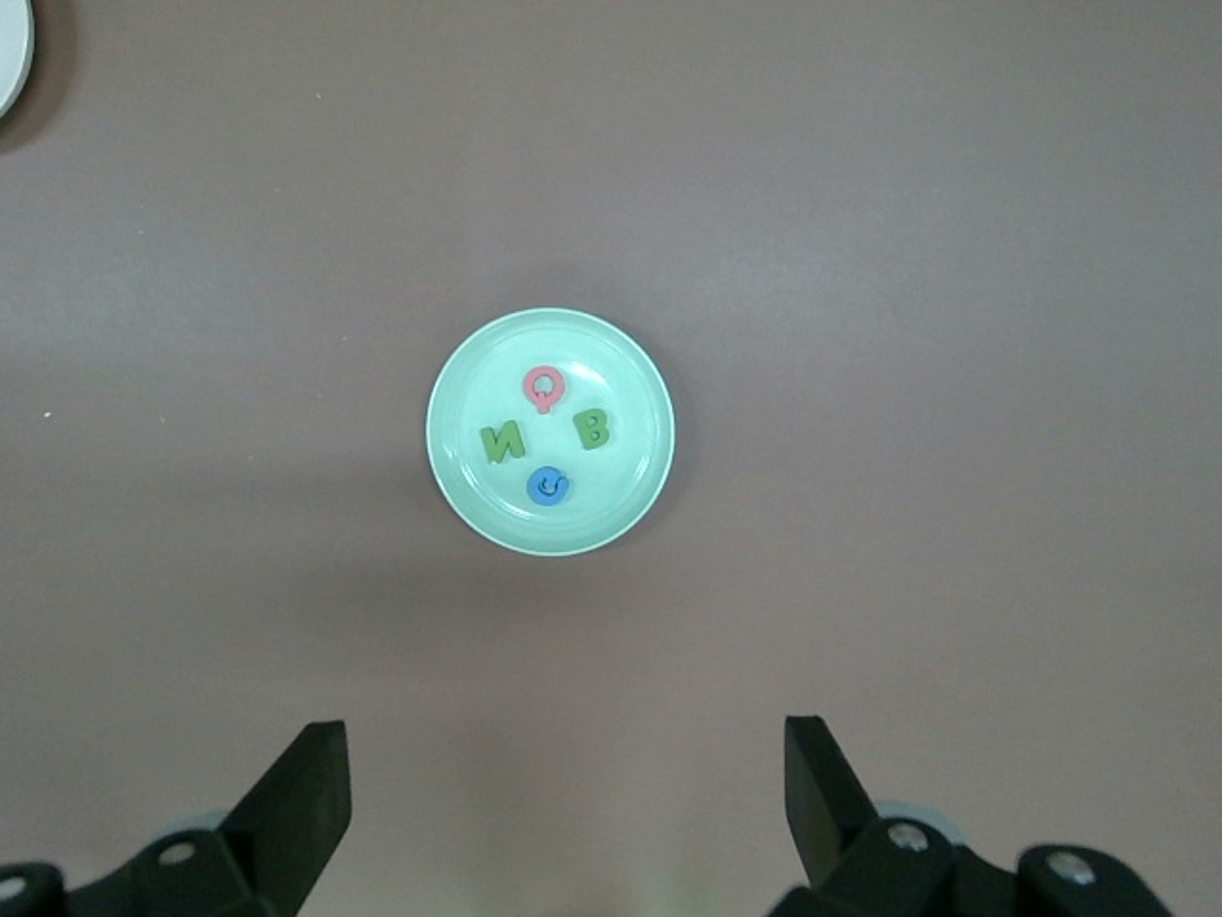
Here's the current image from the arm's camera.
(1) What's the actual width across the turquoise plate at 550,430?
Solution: 8 inches
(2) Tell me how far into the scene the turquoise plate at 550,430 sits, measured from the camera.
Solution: 24 inches
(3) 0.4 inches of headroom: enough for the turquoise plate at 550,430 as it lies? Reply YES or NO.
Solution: NO
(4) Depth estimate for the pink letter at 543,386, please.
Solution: 24 inches
